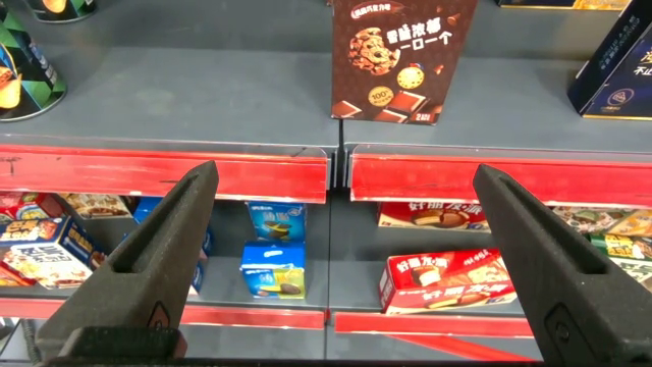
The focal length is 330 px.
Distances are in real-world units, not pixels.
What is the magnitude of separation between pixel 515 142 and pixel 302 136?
0.18 meters

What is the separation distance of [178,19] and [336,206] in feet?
1.43

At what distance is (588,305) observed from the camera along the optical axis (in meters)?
0.07

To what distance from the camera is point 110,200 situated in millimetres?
618

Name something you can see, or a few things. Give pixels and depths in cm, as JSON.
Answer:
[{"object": "brown cookie box", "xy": [401, 56], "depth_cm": 25.2}]

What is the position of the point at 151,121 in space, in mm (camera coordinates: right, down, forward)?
(-152, -53, 291)

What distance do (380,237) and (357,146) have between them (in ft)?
1.33

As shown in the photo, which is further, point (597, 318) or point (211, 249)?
point (211, 249)

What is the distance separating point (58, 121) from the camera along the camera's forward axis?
28.6 cm

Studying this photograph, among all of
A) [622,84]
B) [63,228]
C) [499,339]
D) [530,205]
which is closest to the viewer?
[530,205]

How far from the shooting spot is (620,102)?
0.27 metres

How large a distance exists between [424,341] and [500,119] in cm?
68.2

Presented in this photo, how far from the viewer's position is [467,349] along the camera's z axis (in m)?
0.80

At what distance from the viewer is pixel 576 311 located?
0.241ft

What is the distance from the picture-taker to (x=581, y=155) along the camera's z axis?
0.868 ft

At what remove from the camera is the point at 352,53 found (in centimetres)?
25.2

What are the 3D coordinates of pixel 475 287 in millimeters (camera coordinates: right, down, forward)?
(230, 163, 511)

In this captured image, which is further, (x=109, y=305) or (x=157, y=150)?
(x=157, y=150)
